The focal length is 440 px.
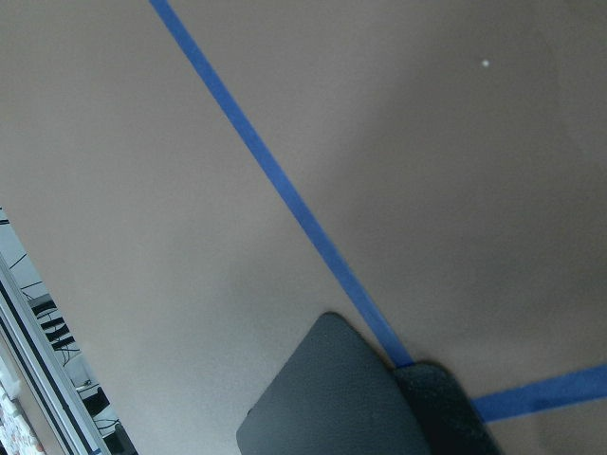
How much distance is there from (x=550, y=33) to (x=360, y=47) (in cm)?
5.9

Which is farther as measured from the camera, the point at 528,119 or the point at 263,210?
the point at 263,210

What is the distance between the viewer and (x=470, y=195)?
0.468 feet

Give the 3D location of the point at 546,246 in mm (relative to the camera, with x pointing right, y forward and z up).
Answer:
(73, 132, -6)

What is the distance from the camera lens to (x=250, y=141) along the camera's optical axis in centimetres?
20.4

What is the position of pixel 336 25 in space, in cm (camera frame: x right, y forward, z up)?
(1.2, 15.5, 7.1)

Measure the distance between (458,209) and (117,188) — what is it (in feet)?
0.80

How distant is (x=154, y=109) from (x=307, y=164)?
0.373 feet

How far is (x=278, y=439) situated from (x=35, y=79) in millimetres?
322

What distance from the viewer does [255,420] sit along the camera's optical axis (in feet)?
0.90

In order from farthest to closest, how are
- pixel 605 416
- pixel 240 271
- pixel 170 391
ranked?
1. pixel 170 391
2. pixel 240 271
3. pixel 605 416

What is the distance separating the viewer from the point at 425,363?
177 mm

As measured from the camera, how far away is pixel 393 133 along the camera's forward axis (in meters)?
0.15

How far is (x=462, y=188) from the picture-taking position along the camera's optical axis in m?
0.14

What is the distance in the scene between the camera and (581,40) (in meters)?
0.11

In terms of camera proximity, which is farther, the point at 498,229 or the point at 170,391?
the point at 170,391

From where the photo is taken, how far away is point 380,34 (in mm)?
146

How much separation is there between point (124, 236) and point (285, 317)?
0.16 m

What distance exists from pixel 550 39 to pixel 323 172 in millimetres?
91

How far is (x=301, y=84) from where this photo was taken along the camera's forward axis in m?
0.17

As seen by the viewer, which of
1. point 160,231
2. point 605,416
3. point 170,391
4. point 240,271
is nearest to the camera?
point 605,416

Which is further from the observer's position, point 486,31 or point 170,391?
point 170,391

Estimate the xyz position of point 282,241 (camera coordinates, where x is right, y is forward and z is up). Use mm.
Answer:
(-10, 211, -7)
